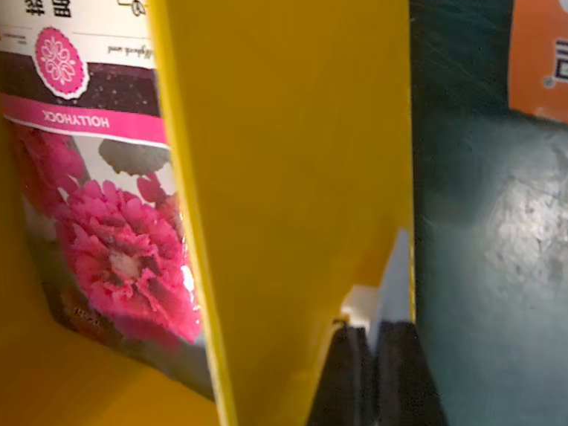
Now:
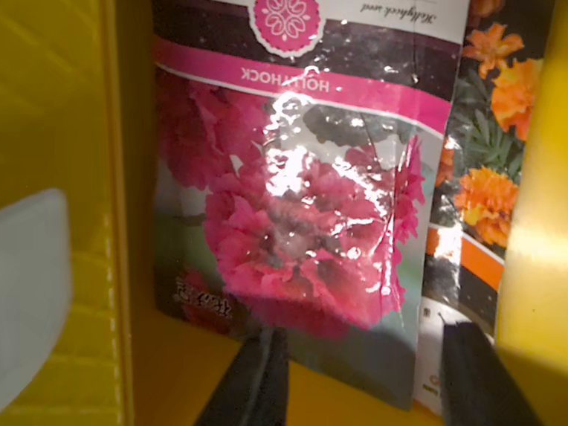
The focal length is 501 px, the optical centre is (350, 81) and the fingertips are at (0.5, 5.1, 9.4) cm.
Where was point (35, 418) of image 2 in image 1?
out of view
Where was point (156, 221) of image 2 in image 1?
[33, 245]
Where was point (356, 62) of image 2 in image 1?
[120, 99]
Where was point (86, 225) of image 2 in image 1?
out of view
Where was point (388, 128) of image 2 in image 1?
[161, 157]
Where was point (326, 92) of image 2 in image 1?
[106, 127]
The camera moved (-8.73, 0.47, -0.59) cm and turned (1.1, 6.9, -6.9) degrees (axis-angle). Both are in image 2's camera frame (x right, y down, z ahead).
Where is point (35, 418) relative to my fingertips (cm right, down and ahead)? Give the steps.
In image 1: out of view, so can't triangulate
Depth ≈ 11.0 cm
Right of the camera ≈ -7.0 cm
Down from the camera ≈ 6.9 cm
From the fingertips = (right, down, depth) − fingertips = (-7.0, 6.9, 11.0) − (0.5, 5.1, 9.4) = (-7.5, 1.8, 1.6) cm
Would the fingertips close on that exact spot? no
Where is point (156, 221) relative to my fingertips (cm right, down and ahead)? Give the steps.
In image 1: (33, 245)
Lens distortion: small
With the camera's turn undone = (33, 245) rotated by (-1.1, -6.9, 6.9) degrees = (-82, 224)
Parallax in x = -82 − 156 = -238 px
Pixels from centre = -82 − 350 = -432 px
Depth = (focal length × move right − pixels from centre × move ahead) ÷ parallax = (501 × (-8.73) − (-432) × (-0.59)) ÷ (-238) = (-4373.73 − 254.88) ÷ (-238) = -4628.61 ÷ (-238) = 19.4 cm
Right of the camera ≈ -7.5 cm
Down from the camera ≈ 5.1 cm
From the fingertips = (right, down, depth) − fingertips = (-7.5, 5.1, 19.4) − (0.5, 5.1, 9.4) = (-8.0, 0.0, 10.0) cm
Would the fingertips close on that exact spot? no
